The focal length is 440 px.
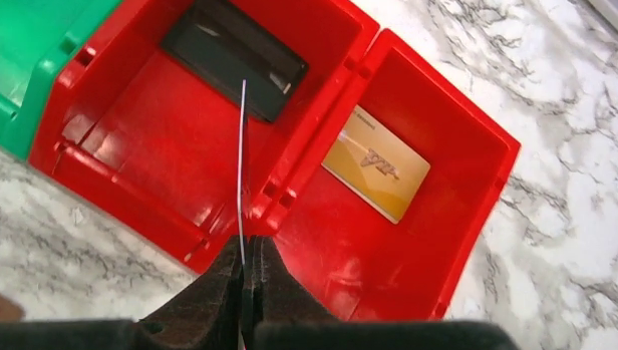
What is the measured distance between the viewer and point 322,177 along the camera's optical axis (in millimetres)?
319

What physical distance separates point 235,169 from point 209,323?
22.8cm

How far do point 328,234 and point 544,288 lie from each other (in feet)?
0.681

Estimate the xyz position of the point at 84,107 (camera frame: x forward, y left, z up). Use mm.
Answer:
(226, 121, 36)

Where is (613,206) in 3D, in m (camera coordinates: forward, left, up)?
(0.430, -0.284, -0.030)

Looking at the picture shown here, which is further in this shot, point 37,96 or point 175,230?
point 175,230

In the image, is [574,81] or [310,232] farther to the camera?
[574,81]

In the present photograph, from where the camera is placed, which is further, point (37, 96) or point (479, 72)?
point (479, 72)

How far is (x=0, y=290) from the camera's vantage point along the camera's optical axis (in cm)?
23.8

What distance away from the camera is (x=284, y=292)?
0.301 ft

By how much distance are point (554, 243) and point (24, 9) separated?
44.8cm

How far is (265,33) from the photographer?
31.1 cm

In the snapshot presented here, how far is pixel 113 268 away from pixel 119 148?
7.6 centimetres

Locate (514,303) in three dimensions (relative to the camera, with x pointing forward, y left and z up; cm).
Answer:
(37.2, -16.9, -10.7)

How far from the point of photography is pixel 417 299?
10.66 inches

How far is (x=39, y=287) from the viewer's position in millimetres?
246

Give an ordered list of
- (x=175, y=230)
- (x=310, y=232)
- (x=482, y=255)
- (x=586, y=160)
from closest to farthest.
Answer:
(x=175, y=230)
(x=310, y=232)
(x=482, y=255)
(x=586, y=160)

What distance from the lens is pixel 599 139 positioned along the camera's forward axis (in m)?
0.435

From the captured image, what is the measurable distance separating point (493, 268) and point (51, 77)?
1.134 ft

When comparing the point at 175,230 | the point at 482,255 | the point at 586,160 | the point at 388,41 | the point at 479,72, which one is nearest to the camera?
the point at 175,230

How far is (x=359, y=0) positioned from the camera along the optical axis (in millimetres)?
359

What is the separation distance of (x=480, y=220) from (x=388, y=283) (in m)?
0.077

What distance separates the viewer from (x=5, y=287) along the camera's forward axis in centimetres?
24.0
